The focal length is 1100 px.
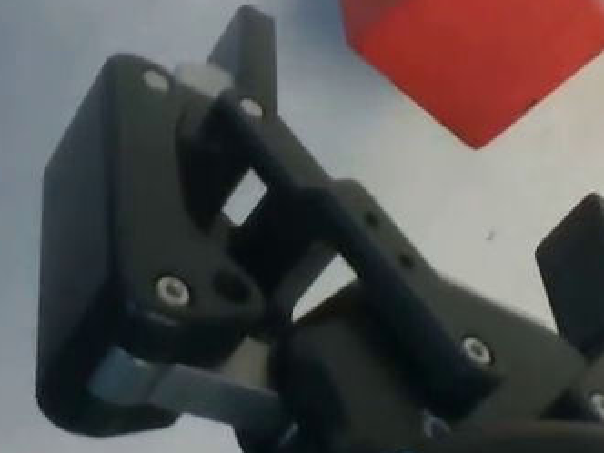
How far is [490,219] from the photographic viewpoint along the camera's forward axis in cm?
37.6

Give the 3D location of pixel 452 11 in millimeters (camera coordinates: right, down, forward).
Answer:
(36, -51, 270)

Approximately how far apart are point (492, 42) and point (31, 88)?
5.50 inches

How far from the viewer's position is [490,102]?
0.288m

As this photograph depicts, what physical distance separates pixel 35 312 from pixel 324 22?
0.148 m

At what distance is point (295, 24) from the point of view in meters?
0.326

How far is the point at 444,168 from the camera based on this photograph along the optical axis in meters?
0.361

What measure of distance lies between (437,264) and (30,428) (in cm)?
17.2

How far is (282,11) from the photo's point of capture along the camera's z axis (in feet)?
1.060

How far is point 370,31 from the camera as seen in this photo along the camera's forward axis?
273mm

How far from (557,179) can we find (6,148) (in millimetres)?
178

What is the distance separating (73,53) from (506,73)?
12.7 cm

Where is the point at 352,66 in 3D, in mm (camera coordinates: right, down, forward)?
(15, -48, 336)

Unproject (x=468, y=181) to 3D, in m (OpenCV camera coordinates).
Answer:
(0.055, -0.015, 0.365)

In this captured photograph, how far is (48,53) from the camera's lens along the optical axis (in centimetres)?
32.7

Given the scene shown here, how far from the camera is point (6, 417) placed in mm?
422

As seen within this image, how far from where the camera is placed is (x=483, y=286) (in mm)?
394

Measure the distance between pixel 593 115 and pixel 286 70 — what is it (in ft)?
0.323
